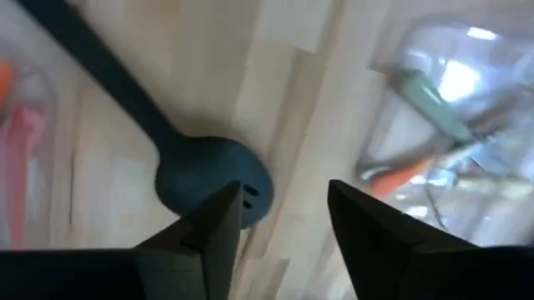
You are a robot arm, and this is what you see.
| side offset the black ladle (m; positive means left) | 0.050 |
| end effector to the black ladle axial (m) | 0.062 |
